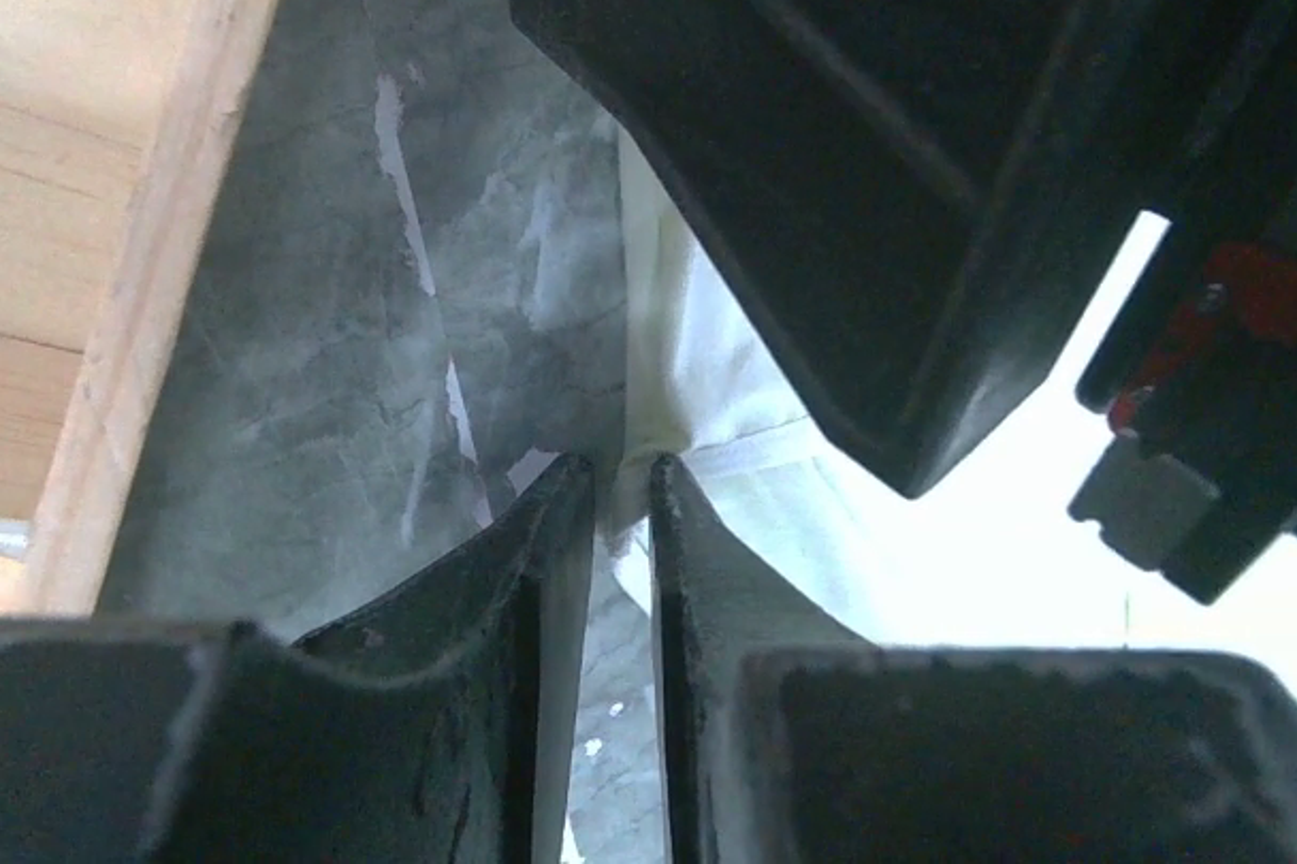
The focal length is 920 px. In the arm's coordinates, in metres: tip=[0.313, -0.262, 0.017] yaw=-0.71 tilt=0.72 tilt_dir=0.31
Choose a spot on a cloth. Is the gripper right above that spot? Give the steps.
Cloth: at (967, 566)
Where the gripper would land: (605, 455)
Error right in the picture ~ 0.082 m
Error up in the picture ~ -0.039 m
Picture right, in the arm's axes = (cos(yaw), sin(yaw)) = (cos(-0.71), sin(-0.71)) = (0.758, -0.652)
Picture up, in the arm's axes = (-sin(yaw), cos(yaw)) = (0.652, 0.758)
Move = error right * picture right + error up * picture up = 0.082 * (0.758, -0.652) + (-0.039) * (0.652, 0.758) = (0.037, -0.083) m
New position = tip + move = (0.313, -0.262) + (0.037, -0.083) = (0.350, -0.345) m
Distance to move = sqrt(0.037**2 + (-0.083)**2) = 0.091 m
Lined up (within 0.02 m)? 0.091 >= 0.02, so no
